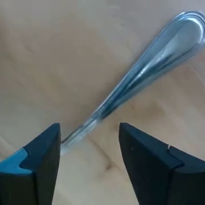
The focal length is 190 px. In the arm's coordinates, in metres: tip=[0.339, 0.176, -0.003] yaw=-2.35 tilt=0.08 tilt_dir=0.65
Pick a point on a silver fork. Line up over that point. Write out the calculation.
Silver fork: pixel (145, 65)
Where the gripper would land: (94, 123)
Error right in the image ≈ 0.028 m
Error up in the image ≈ 0.039 m
Image right, in the arm's axes = (cos(yaw), sin(yaw)) = (cos(-2.35), sin(-2.35)) = (-0.703, -0.711)
Image up, in the arm's axes = (-sin(yaw), cos(yaw)) = (0.711, -0.703)
Move = error right · image right + error up · image up = 0.028 · (-0.703, -0.711) + 0.039 · (0.711, -0.703) = (0.008, -0.047) m
New position = tip + move = (0.339, 0.176) + (0.008, -0.047) = (0.347, 0.129) m
Length of the move = √(0.008² + (-0.047)²) = 0.048 m
Already lined up (within 0.02 m)? 0.048 ≥ 0.02, so no
